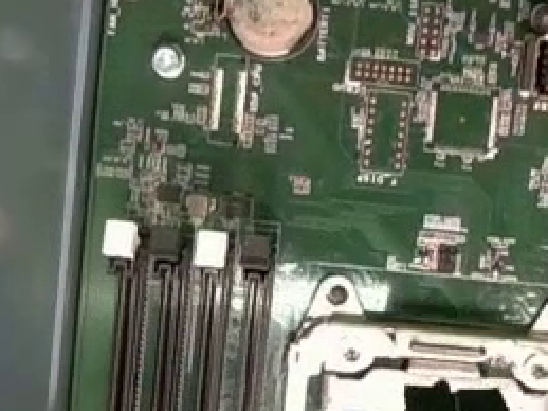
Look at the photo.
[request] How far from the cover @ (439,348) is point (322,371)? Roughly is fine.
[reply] Looks like 3 centimetres.
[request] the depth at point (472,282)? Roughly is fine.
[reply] The depth is 21 centimetres.
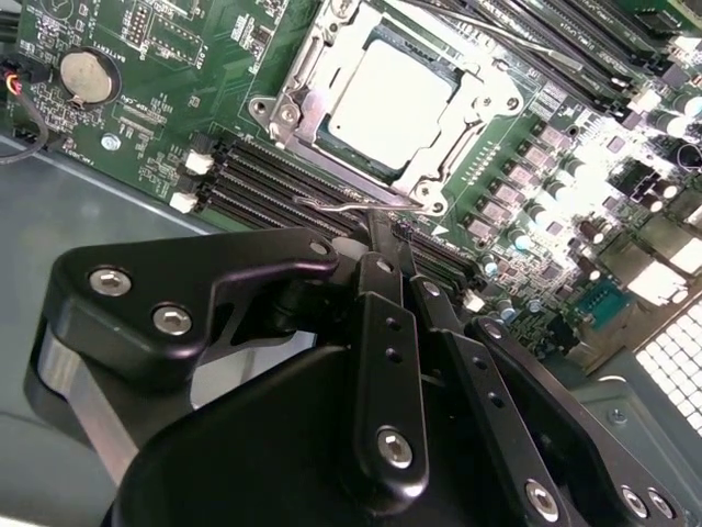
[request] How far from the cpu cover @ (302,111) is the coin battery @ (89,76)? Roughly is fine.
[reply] Looks like 9 centimetres.
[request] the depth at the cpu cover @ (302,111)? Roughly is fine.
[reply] The depth is 18 centimetres.
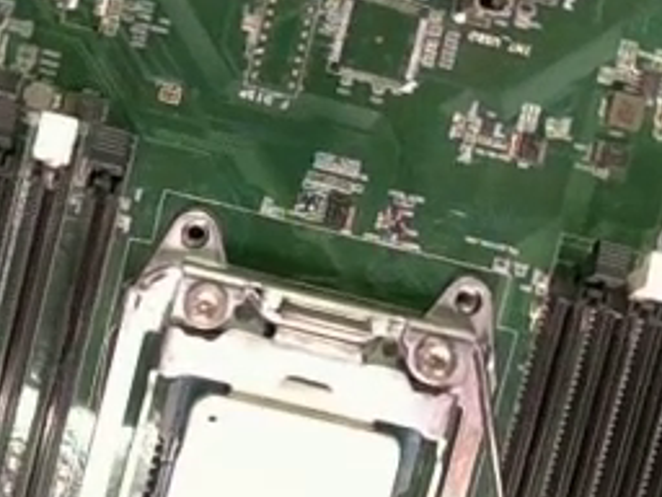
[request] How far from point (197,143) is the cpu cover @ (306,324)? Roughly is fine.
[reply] Looks like 4 centimetres.
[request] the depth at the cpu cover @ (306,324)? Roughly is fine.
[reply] The depth is 20 centimetres.
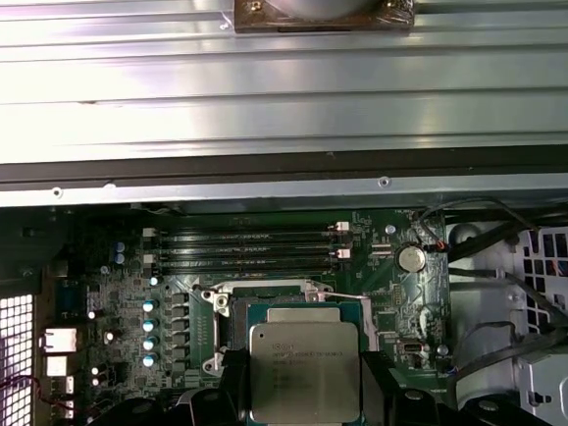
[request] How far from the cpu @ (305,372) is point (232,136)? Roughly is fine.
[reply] Looks like 23 centimetres.
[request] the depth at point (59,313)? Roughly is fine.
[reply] The depth is 29 centimetres.
